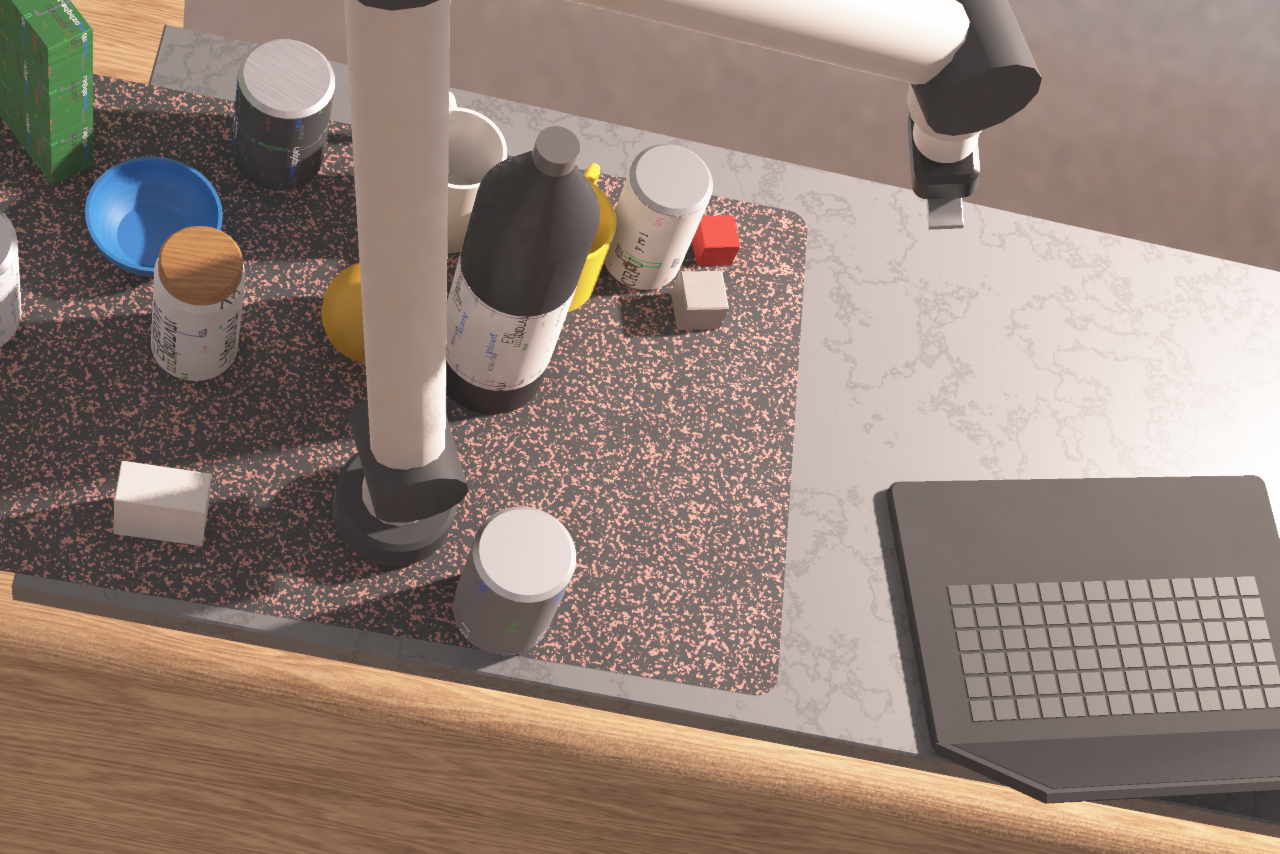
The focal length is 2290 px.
Input: Length of the straight line joining the jar at <197, 303> and the can at <282, 114>?
Output: 0.19 m
Input: I'm trying to figure out if the bottle at <518, 274> or point <405, 801> is closer to the camera. Which?
Output: the bottle at <518, 274>
Input: In three-dimensional space, how far apart are the bottle at <518, 274> and the laptop at <1097, 631>?
Output: 0.55 m
Input: Estimate the camera's range to the can at <282, 114>.
Output: 1.74 m
Input: Work out how far the jar at <197, 303> is from the camera's viewpoint.
Output: 1.64 m
Input: Need depth of the laptop at <1097, 631> from the camera.
Output: 1.79 m
Input: depth from camera for point <995, 234>
Output: 1.96 m
